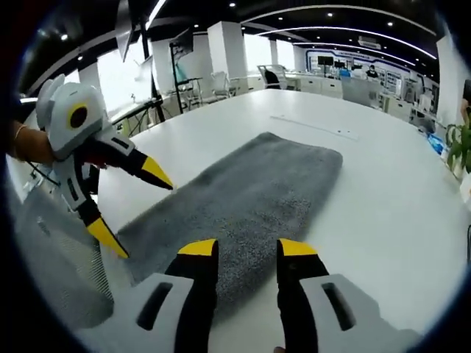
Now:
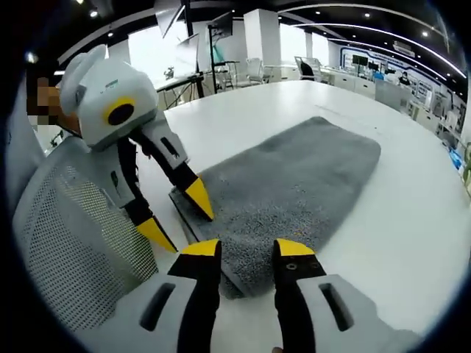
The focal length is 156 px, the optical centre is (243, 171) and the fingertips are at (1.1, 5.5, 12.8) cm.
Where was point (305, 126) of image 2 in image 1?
[252, 146]
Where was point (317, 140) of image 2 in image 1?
[266, 159]
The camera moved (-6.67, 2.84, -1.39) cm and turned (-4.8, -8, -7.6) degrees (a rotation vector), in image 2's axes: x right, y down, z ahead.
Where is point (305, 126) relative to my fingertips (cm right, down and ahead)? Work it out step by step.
Same point in image 1: (252, 146)
Lens distortion: too large to triangulate
Estimated depth ≈ 29.6 cm
Right of the camera ≈ 13.0 cm
Down from the camera ≈ -9.3 cm
From the fingertips = (right, down, depth) - fingertips = (13.0, -9.3, 29.6) - (1.1, 5.5, 12.8) = (11.9, -14.8, 16.8) cm
Between the fingers? no
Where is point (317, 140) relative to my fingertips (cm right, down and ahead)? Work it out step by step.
Same point in image 1: (266, 159)
Lens distortion: too large to triangulate
Estimated depth ≈ 25.7 cm
Right of the camera ≈ 13.5 cm
Down from the camera ≈ -5.6 cm
From the fingertips = (right, down, depth) - fingertips = (13.5, -5.6, 25.7) - (1.1, 5.5, 12.8) = (12.4, -11.1, 12.9) cm
Between the fingers? no
